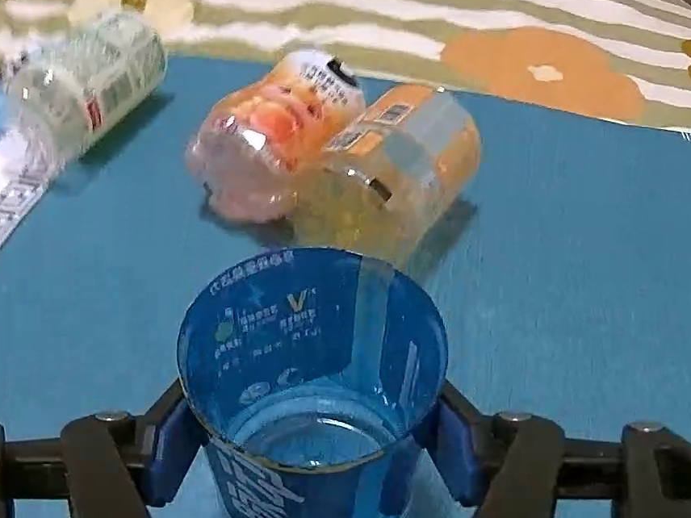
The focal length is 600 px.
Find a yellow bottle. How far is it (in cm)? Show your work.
Position in the image: (391, 173)
Edges: (336, 136), (437, 219)
Size in pixels = √((437 - 336)² + (219 - 136)²) = 131 px
Actual size ≈ 5.4 cm
Distance from the camera = focal length × actual size / size in pixels = 600 × 5.4 / 131 = 24.7 cm
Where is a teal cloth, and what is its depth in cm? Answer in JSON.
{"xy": [592, 283], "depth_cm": 24.8}
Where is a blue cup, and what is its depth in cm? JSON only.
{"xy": [310, 356], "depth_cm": 15.5}
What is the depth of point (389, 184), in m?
0.230
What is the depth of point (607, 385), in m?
0.208
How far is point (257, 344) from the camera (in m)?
0.147
